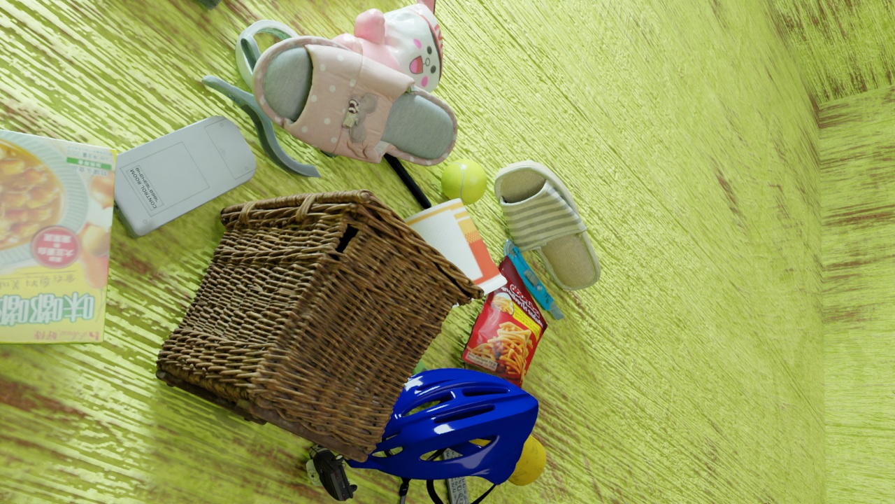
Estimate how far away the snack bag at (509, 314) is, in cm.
95.3
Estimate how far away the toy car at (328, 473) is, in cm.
66.0
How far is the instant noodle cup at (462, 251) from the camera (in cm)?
81.9
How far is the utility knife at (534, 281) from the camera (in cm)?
103.9
